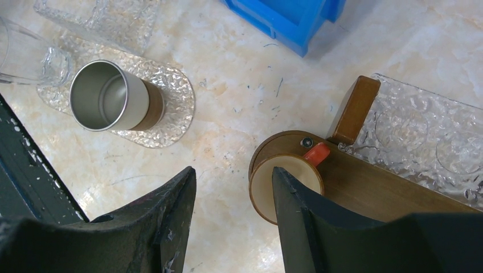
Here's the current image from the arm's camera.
To center on the wooden stand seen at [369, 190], the arm must translate right.
To center on the blue bin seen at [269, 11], the arm must translate right.
In the gripper's forward direction, the gap from the tips to the blue bin measures 181 mm.
The wooden stand lies ahead of the gripper tips, along the gripper axis, by 39 mm.
